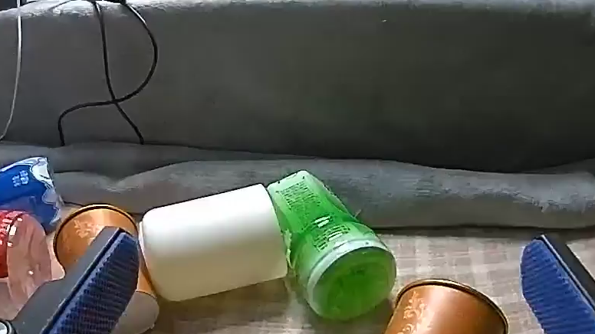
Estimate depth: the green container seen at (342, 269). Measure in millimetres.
Its depth is about 286 millimetres.
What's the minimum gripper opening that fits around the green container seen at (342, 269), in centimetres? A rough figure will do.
About 6 centimetres across.
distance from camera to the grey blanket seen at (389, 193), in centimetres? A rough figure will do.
Roughly 39 centimetres from the viewpoint.
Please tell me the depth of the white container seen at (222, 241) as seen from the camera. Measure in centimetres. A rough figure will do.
I'd say 30 centimetres.
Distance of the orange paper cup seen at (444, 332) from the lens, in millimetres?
Close to 220 millimetres.
